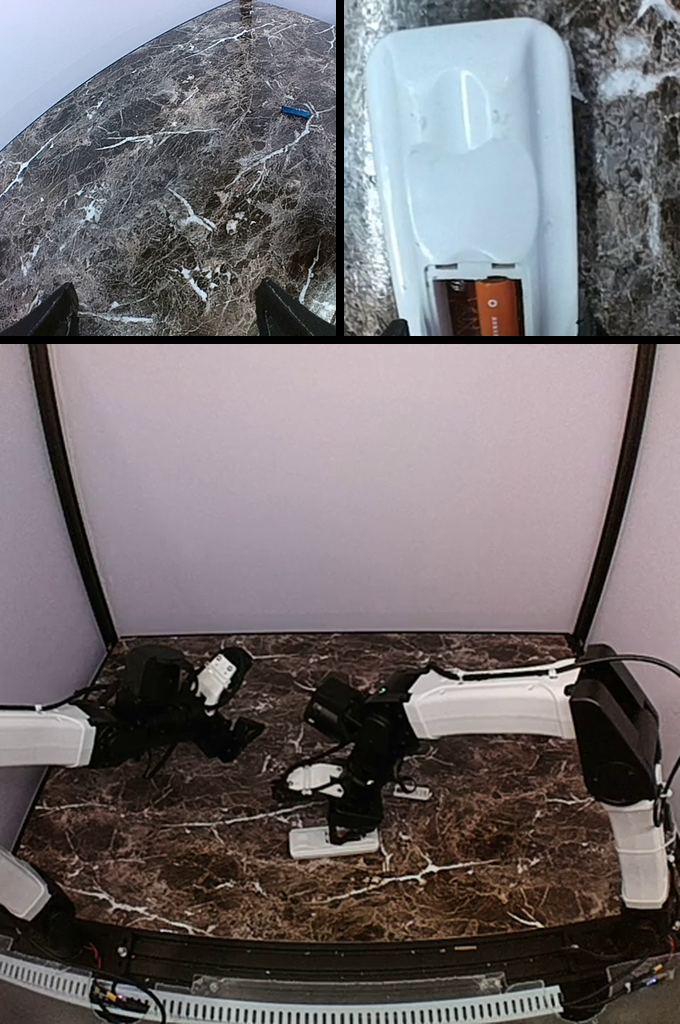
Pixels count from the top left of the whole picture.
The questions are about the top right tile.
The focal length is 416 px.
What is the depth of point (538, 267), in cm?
9.2
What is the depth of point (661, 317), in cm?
11.1
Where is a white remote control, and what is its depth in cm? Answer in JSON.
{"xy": [473, 199], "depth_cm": 8.9}
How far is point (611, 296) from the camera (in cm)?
11.2
